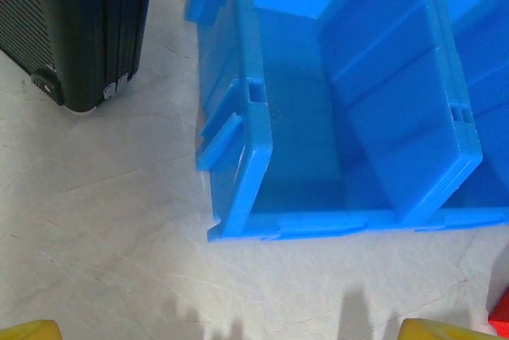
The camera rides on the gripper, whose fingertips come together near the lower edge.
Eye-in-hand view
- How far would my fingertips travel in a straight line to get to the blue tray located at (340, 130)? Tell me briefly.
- Close to 10.6 inches.
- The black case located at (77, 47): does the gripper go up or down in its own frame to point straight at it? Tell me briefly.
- Go up.
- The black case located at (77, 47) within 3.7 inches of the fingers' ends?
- no
